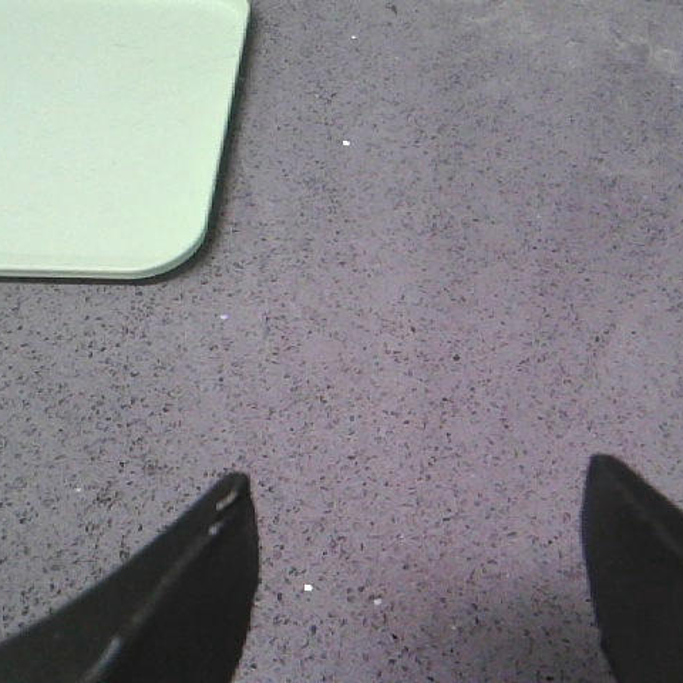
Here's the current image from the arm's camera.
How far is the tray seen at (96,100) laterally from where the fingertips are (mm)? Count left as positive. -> 201
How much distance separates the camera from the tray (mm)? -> 435
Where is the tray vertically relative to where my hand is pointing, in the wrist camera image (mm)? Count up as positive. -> 48
